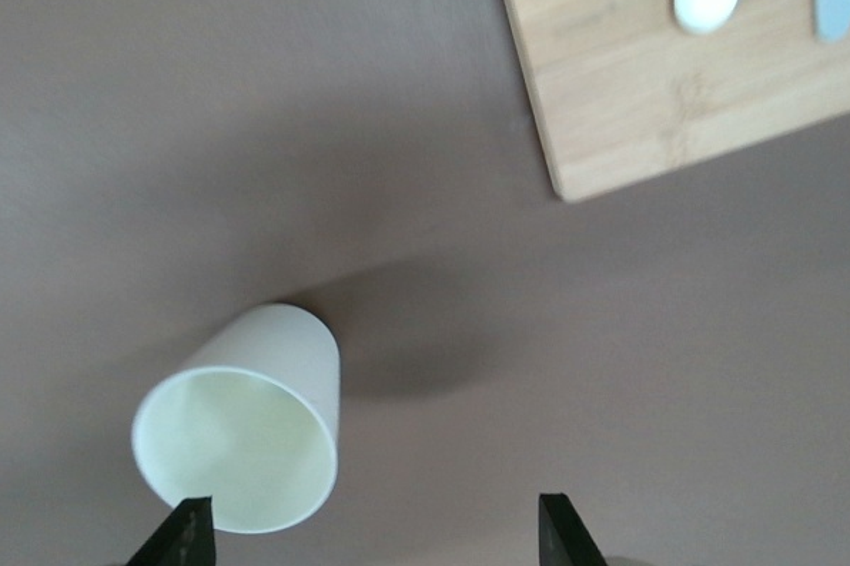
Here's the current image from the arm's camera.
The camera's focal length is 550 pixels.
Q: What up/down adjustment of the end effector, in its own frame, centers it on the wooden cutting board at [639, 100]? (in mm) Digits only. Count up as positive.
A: 133
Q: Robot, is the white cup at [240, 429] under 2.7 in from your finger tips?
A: no
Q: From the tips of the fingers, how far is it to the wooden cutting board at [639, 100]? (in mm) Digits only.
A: 180
